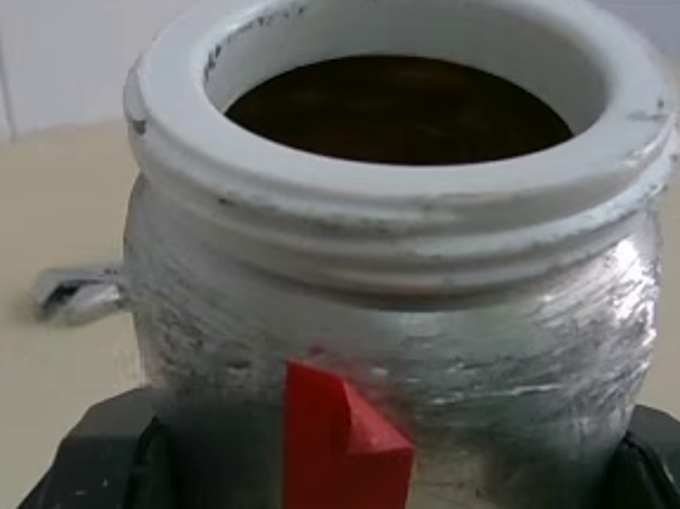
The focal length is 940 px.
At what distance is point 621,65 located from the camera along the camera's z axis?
73mm

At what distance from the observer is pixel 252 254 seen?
6.2cm

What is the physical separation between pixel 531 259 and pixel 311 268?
1.4cm

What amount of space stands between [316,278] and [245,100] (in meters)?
0.025

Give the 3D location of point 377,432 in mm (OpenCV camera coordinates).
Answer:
(3, 12, 63)

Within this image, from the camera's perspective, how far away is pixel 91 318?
0.392 metres

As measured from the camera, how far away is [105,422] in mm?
80

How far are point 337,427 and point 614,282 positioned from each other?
0.022 meters

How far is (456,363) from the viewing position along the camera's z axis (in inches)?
2.47

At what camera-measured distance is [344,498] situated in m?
0.067

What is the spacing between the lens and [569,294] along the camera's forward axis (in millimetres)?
64

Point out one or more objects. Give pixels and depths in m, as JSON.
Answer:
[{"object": "jar", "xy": [396, 493], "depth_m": 0.066}]

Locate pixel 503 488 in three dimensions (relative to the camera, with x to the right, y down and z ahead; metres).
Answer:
(0.012, 0.017, 0.068)

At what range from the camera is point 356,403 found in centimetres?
6.3
